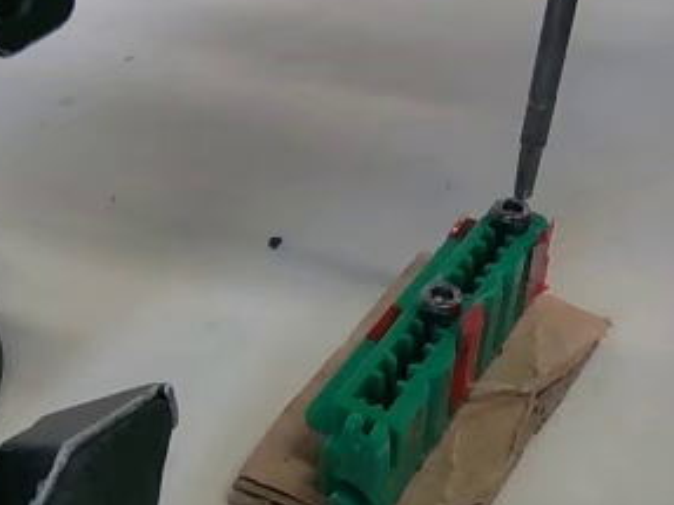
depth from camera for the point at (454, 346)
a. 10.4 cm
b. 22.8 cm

a.

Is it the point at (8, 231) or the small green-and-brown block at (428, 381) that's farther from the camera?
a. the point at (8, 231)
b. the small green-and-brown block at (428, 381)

a.

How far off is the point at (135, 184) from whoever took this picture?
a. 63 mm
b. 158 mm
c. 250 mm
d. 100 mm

b.

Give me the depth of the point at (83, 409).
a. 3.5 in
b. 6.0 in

a.

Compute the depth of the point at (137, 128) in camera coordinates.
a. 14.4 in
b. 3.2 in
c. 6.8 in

c.

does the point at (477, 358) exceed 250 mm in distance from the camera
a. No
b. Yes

a.

